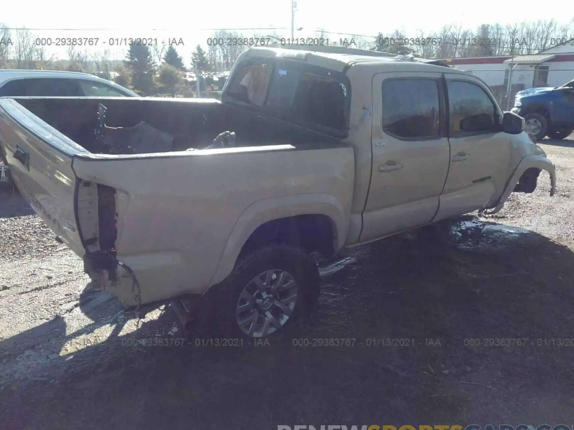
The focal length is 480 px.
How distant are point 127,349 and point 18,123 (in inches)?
67.9

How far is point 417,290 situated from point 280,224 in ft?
6.03

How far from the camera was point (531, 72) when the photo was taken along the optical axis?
30858 millimetres

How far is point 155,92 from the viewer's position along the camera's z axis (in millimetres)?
31696

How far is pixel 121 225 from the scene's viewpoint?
260 centimetres

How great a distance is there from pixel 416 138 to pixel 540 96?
12.1 metres

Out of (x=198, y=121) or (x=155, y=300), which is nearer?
(x=155, y=300)

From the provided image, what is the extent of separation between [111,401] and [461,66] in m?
34.3

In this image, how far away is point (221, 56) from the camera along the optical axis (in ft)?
148

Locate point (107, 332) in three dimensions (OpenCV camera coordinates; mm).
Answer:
(-1381, 906, 3679)

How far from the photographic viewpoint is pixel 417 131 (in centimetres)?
429

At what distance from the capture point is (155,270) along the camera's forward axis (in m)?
2.77

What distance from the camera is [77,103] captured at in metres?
4.33

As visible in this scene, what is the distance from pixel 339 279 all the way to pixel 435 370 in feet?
5.13

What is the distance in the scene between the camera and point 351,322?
3.99 metres

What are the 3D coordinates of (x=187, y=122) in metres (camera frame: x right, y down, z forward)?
(-1.02, -0.95, 4.90)

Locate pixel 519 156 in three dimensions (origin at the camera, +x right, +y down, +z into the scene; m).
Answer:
(2.69, -0.67, 5.53)

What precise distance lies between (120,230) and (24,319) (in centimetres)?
183

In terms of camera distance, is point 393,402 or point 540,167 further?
point 540,167

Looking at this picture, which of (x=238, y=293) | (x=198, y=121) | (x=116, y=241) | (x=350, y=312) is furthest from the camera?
(x=198, y=121)

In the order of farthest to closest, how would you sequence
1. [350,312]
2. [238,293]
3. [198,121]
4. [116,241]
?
[198,121], [350,312], [238,293], [116,241]

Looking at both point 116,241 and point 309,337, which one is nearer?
point 116,241

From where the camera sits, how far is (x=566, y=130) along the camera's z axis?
47.7 ft
